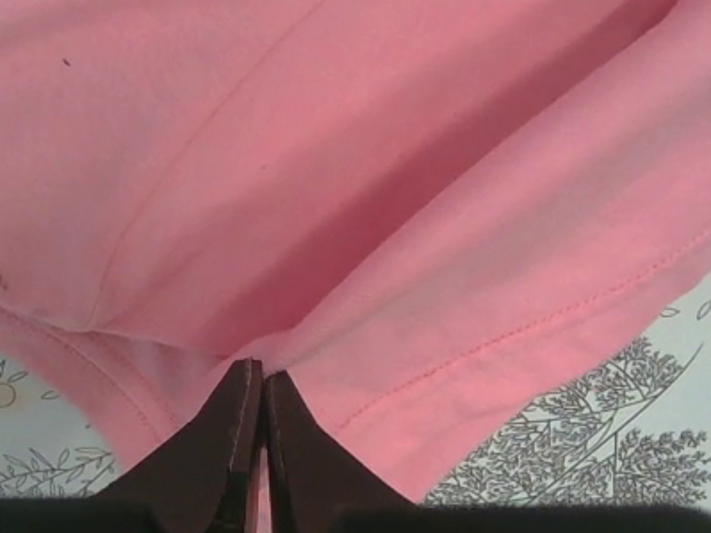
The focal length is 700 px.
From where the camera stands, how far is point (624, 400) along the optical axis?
0.242m

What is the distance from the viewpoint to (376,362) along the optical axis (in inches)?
7.54

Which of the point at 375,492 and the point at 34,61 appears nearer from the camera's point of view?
the point at 375,492

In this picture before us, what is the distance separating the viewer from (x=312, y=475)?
0.085 m

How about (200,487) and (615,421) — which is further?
(615,421)

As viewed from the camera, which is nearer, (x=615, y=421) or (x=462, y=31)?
(x=462, y=31)

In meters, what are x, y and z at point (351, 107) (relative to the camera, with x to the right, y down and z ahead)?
(-0.001, -0.040, 0.179)

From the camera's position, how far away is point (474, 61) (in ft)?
0.595

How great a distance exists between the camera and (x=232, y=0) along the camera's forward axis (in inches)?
6.41

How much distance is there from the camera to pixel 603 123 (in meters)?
0.174

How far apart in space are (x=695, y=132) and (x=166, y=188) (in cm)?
13.2

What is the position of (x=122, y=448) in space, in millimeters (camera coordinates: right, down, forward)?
(-70, 55, 202)

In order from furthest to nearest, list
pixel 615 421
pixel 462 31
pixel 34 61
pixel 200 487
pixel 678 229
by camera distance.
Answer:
pixel 615 421 → pixel 678 229 → pixel 462 31 → pixel 34 61 → pixel 200 487

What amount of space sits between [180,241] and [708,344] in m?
0.173

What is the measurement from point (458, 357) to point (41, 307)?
11.5 centimetres

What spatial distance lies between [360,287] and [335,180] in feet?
0.106

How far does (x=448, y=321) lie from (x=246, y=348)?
5.5 centimetres

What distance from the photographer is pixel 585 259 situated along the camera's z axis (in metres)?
0.197

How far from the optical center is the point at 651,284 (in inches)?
8.20

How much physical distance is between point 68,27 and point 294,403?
0.104 m

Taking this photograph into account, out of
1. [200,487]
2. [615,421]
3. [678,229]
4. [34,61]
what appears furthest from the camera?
[615,421]

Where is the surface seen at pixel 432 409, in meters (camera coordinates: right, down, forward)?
(0.022, 0.042, 0.207)

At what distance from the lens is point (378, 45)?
0.572 feet
